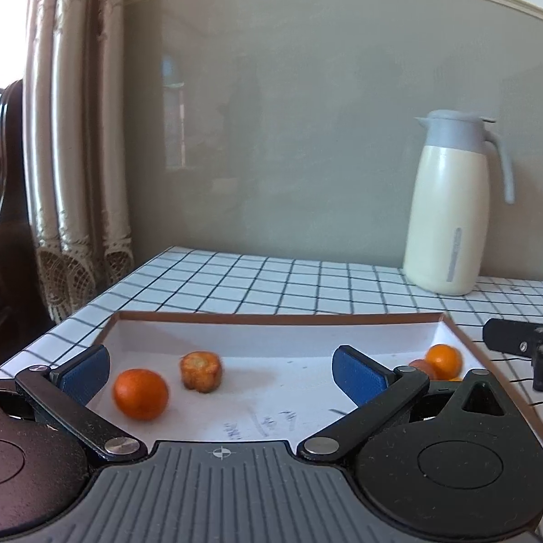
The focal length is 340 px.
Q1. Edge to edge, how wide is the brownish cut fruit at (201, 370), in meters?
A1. The estimated width of the brownish cut fruit at (201, 370) is 0.035 m.

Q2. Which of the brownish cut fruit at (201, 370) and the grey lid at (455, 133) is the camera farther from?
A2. Of the brownish cut fruit at (201, 370) and the grey lid at (455, 133), the one farther from the camera is the grey lid.

